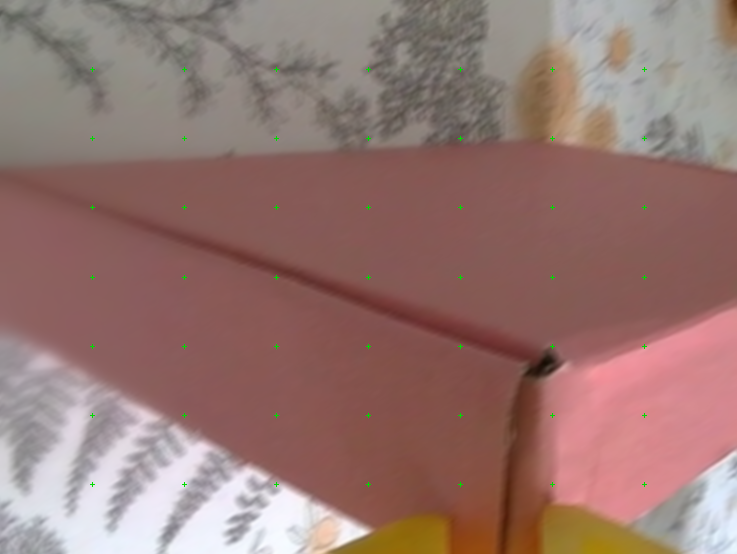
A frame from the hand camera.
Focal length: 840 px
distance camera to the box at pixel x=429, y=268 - 11.6 cm
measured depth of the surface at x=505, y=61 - 27.8 cm
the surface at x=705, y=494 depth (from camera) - 52.3 cm
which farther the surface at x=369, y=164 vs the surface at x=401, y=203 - the surface at x=369, y=164
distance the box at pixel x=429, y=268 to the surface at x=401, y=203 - 4.9 cm
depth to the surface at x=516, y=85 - 28.5 cm
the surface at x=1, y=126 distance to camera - 17.1 cm
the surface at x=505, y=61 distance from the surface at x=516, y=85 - 1.0 cm
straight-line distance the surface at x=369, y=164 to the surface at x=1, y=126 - 8.1 cm
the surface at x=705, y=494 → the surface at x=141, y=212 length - 48.6 cm
